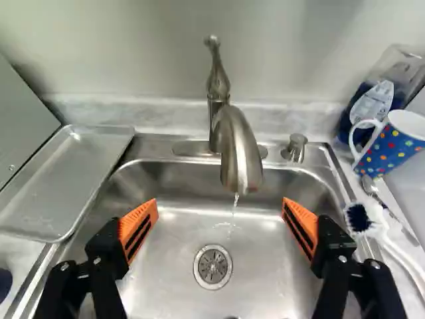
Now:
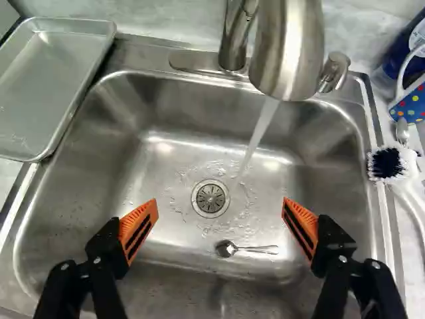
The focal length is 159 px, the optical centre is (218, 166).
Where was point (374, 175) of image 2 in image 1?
[352, 230]
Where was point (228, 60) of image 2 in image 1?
[215, 147]
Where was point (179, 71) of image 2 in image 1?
[180, 156]
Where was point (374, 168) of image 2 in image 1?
[350, 223]
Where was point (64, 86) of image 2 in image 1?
[90, 175]
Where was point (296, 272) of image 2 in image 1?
out of view
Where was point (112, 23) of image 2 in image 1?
[131, 127]
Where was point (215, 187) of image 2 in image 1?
[216, 253]
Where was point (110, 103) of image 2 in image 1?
[124, 184]
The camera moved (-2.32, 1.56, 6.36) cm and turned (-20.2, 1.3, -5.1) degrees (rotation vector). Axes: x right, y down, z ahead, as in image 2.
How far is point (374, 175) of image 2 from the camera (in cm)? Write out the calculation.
Match in image 1: (352, 230)
Lens distortion: small
Corrected for the turn = (352, 230) rotated by (20.2, -1.3, 5.1) degrees = (332, 180)
Shift in x = 332 - 374 = -42 px
Pixels from centre = 332 - 218 = 114 px
Depth = (focal length · move right - pixels from centre · move ahead) / shift = (159 · (-2.32) - 114 · 6.36) / (-42) = (-368.88 - 725.04) / (-42) = -1093.92 / (-42) = 26.0 cm
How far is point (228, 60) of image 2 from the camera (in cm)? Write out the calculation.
Match in image 1: (215, 147)
Lens distortion: small
Corrected for the turn = (215, 147) rotated by (20.2, -1.3, 5.1) degrees = (215, 85)
Shift in y = 85 - 60 = 25 px
Pixels from centre = 85 - 166 = -81 px
Depth = (focal length · move down - pixels from centre · move ahead) / shift = (159 · 1.56 - (-81) · 6.36) / 25 = (248.04 - (-515.16)) / 25 = 763.2 / 25 = 30.5 cm
